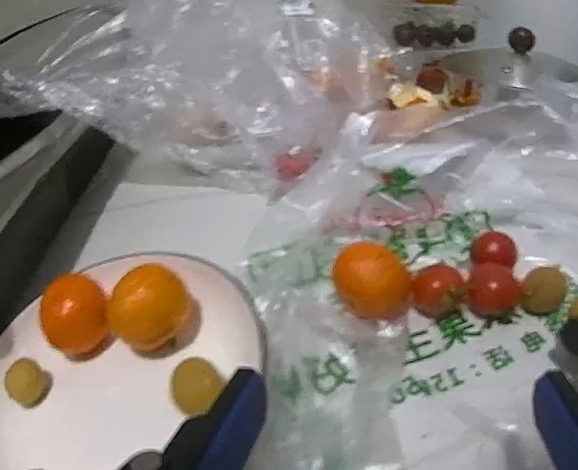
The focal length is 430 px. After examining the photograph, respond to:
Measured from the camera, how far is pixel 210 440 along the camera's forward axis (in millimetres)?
87

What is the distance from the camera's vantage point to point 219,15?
0.974ft

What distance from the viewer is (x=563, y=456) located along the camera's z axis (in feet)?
0.245

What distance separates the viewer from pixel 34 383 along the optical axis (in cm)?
19.5

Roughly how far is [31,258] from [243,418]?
0.936 ft

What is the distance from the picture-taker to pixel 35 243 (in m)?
0.309

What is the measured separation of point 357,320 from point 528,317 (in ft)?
0.300

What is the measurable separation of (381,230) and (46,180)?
0.256m

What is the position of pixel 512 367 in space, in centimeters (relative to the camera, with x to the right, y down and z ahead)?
(10.3, 6.3, 17.6)

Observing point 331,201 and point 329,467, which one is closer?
point 329,467

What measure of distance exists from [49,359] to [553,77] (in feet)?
1.632

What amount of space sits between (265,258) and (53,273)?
192mm

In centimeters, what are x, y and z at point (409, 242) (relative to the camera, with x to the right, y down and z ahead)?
(7.6, 0.4, 26.7)

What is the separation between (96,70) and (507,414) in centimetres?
44.3

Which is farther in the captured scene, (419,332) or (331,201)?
(331,201)

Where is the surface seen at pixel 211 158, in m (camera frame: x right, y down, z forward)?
(-0.068, -0.065, 0.365)

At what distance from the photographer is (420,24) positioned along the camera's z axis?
492 millimetres

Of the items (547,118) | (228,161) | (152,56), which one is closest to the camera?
(547,118)

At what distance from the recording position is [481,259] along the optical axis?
22.0cm

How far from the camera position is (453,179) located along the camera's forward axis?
0.836 feet

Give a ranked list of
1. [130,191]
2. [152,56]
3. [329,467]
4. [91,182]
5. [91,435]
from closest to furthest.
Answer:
[329,467]
[91,435]
[152,56]
[130,191]
[91,182]

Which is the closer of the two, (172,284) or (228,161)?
(172,284)

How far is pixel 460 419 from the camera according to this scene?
0.160 m
